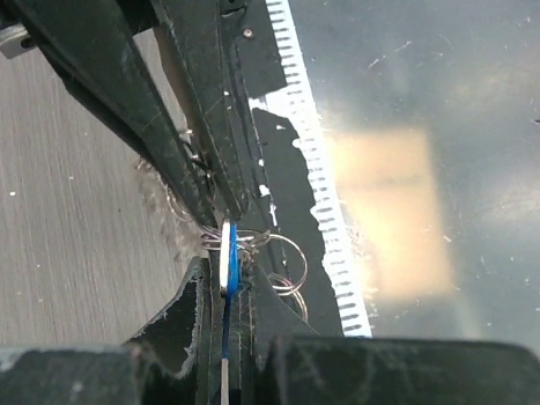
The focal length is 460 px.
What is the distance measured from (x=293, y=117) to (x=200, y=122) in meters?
0.37

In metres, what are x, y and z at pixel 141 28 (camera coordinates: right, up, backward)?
(-0.048, 0.065, -0.168)

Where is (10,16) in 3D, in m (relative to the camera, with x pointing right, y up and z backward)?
(-0.084, 0.061, -0.143)

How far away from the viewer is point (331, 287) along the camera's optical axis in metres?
0.46

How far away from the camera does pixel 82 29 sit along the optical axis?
107 millimetres

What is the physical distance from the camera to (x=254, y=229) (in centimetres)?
46.2

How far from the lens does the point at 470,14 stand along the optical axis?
53.7cm

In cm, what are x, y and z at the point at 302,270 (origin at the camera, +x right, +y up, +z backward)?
(3.2, -6.8, -45.8)

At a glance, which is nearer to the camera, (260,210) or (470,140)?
(260,210)

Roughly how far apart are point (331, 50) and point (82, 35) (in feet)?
1.44

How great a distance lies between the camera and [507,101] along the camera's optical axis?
20.44 inches

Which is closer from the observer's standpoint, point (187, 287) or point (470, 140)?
point (187, 287)

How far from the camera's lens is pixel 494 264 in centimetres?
47.9

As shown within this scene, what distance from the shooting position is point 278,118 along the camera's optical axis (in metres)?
0.49

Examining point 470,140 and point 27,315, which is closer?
point 27,315

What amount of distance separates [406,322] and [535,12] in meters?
0.39

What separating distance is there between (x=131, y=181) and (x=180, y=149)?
1.148 ft

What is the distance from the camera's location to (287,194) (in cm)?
47.3

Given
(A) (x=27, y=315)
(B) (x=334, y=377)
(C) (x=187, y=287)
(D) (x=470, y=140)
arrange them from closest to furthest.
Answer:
(B) (x=334, y=377) < (C) (x=187, y=287) < (A) (x=27, y=315) < (D) (x=470, y=140)

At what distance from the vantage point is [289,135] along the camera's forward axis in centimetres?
48.5

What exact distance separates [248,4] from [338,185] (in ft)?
0.75

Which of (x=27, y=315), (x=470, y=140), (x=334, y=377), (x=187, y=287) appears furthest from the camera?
(x=470, y=140)

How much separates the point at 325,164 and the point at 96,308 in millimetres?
274
